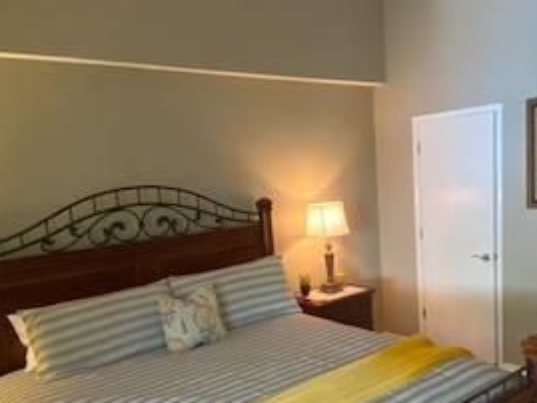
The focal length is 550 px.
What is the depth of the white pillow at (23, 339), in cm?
275.8
